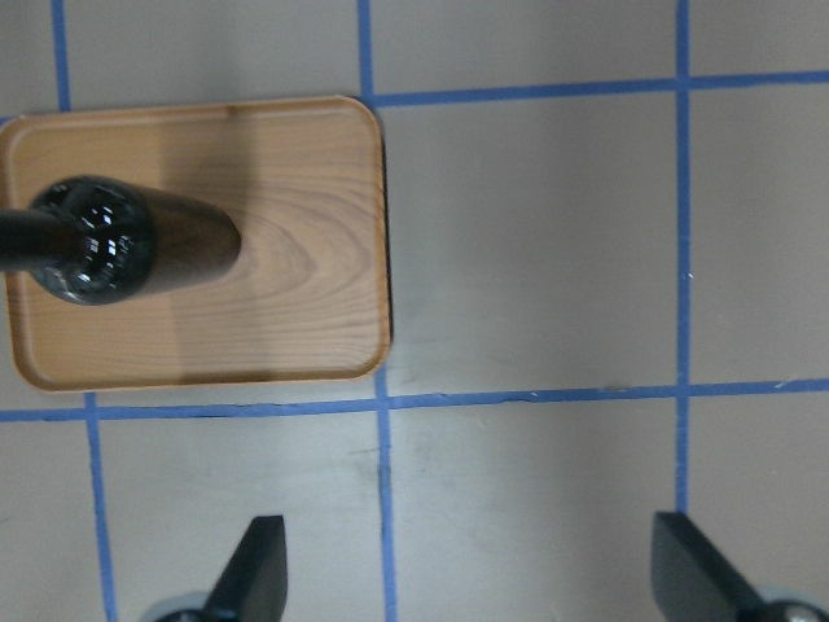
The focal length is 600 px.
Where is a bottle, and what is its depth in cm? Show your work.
Position in the image: (101, 240)
Opposite edges: (120, 182), (120, 299)
Span in pixels = 299 - 182 = 117 px
Real span ≈ 6.5 cm
Depth = focal length · real span / span in pixels = 600 · 6.5 / 117 = 33.3 cm
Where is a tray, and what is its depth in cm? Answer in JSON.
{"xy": [292, 167], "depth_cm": 47.1}
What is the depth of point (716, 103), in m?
0.458
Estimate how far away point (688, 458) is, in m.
0.485
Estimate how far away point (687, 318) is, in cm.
47.4
